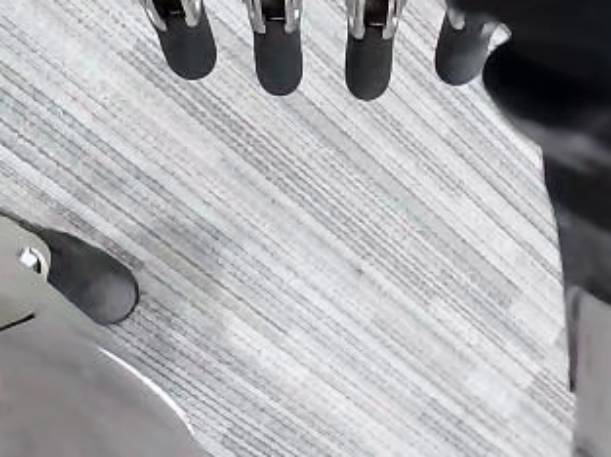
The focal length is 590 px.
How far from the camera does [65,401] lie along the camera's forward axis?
0.156 meters

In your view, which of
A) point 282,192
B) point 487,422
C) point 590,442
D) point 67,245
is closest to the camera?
point 590,442

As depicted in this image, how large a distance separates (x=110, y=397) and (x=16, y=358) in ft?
0.090

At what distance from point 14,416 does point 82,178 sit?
44.0 cm

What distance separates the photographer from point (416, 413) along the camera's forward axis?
648 mm

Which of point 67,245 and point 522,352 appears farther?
point 522,352

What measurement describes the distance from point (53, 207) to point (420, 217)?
0.365 m

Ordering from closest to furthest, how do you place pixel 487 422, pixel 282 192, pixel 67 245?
pixel 67 245
pixel 282 192
pixel 487 422

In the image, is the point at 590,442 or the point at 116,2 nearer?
the point at 590,442

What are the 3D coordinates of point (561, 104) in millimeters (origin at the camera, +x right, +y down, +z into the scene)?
(27, -13, 61)

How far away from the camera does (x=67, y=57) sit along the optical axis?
0.542 meters

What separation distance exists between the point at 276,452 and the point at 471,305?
26.6cm

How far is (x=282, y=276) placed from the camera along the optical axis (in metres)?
0.602

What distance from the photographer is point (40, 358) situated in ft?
0.580

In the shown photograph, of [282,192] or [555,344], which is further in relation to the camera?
[555,344]

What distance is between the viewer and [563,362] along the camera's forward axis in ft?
2.297

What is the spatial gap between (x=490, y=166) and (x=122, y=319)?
425mm

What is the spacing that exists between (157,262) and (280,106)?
19.5 centimetres

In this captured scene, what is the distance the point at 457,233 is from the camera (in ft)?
2.150

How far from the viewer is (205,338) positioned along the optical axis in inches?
23.05

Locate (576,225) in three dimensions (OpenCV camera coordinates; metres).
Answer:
(0.032, 0.000, 0.068)

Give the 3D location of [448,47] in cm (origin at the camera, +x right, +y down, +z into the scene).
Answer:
(4.1, -5.2, 16.7)

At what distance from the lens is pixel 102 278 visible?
0.542m
